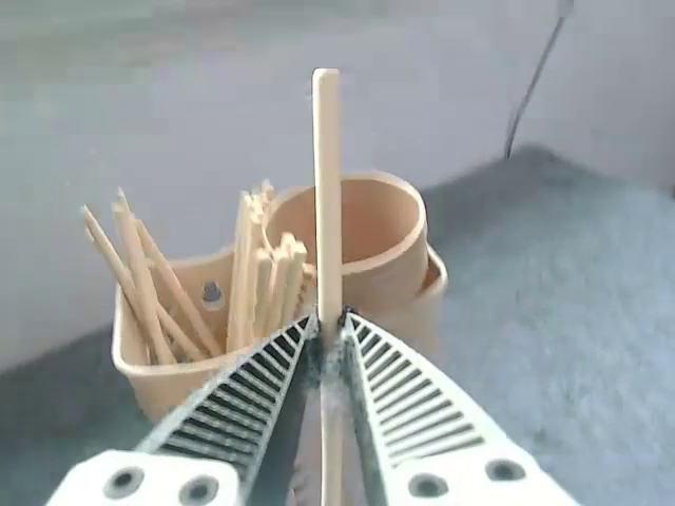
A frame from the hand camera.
Camera-to-held chopstick seen at (326, 189) range in cm? Answer: 10.6cm
Camera-to-surface at (108, 44) range in cm? Answer: 35.1cm
Camera-to-surface at (55, 115) range in cm? Answer: 35.5cm
Camera-to-surface at (473, 374) range in cm? Answer: 37.7cm
Camera-to-surface at (617, 90) range in cm? Answer: 78.1cm
Camera-to-surface at (228, 433) range in cm? Answer: 8.8cm
